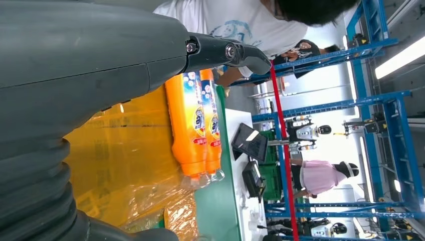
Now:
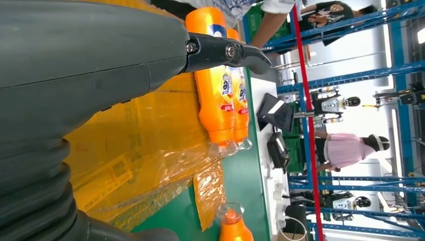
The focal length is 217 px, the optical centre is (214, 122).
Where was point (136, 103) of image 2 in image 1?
[107, 139]
